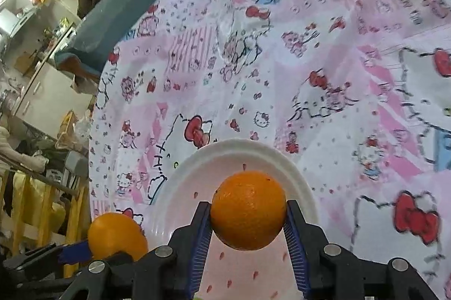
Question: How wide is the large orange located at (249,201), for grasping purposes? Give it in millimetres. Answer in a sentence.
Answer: The estimated width of the large orange located at (249,201) is 36 millimetres.

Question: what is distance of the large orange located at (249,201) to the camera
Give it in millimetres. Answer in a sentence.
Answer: Along the camera's viewing axis, the large orange located at (249,201) is 102 millimetres out.

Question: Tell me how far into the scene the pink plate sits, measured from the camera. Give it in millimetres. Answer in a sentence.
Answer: The camera's distance to the pink plate comes out to 193 millimetres.

